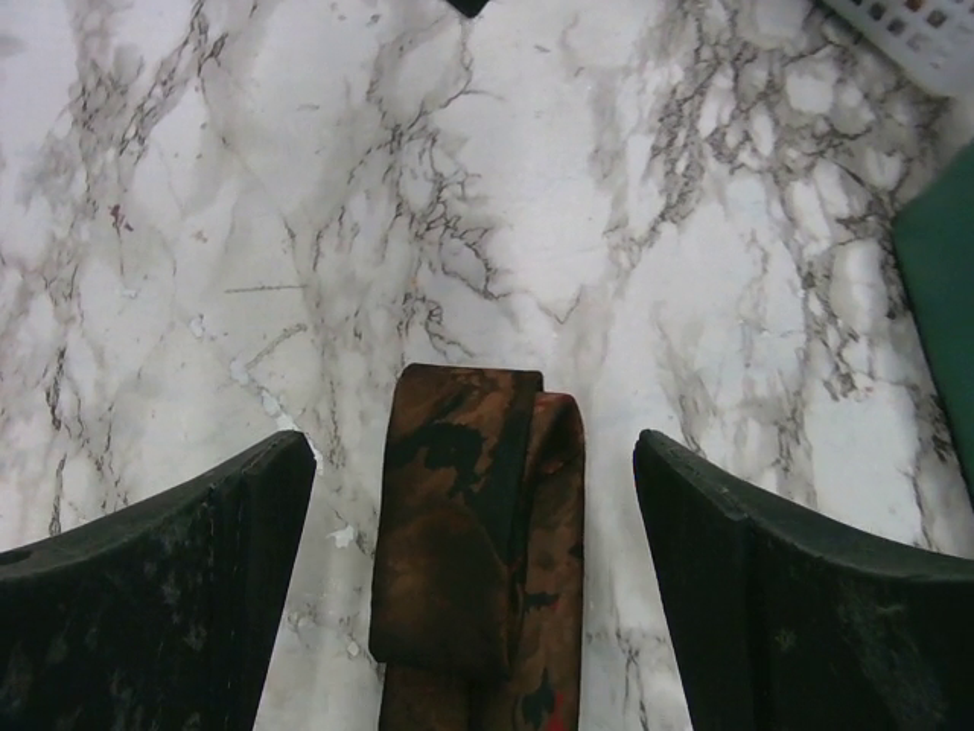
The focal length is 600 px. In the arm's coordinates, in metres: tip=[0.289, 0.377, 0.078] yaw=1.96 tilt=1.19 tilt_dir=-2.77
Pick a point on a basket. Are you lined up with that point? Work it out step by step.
Basket: at (924, 34)
Going straight down, the gripper lands at: (468, 456)
Error right in the picture ≈ 0.178 m
Error up in the picture ≈ 0.168 m
Picture right, in the arm's axes = (cos(yaw), sin(yaw)) = (cos(1.96), sin(1.96)) = (-0.379, 0.925)
Picture up, in the arm's axes = (-sin(yaw), cos(yaw)) = (-0.925, -0.379)
Move = error right × picture right + error up × picture up = 0.178 × (-0.379, 0.925) + 0.168 × (-0.925, -0.379) = (-0.223, 0.101) m
Goal = tip + move = (0.289, 0.377) + (-0.223, 0.101) = (0.066, 0.478) m
Distance to move = √((-0.223)² + 0.101²) = 0.245 m
Lined up (within 0.02 m)? 0.245 ≥ 0.02, so no
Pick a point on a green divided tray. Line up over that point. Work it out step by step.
Green divided tray: at (935, 227)
Going straight down, the gripper lands at: (468, 456)
Error right in the picture ≈ 0.164 m
Error up in the picture ≈ 0.083 m
Picture right, in the arm's axes = (cos(yaw), sin(yaw)) = (cos(1.96), sin(1.96)) = (-0.379, 0.925)
Picture up, in the arm's axes = (-sin(yaw), cos(yaw)) = (-0.925, -0.379)
Move = error right × picture right + error up × picture up = 0.164 × (-0.379, 0.925) + 0.083 × (-0.925, -0.379) = (-0.139, 0.120) m
Goal = tip + move = (0.289, 0.377) + (-0.139, 0.120) = (0.150, 0.497) m
Distance to move = √((-0.139)² + 0.120²) = 0.184 m
Lined up before moving (within 0.02 m)? 0.184 ≥ 0.02, so no
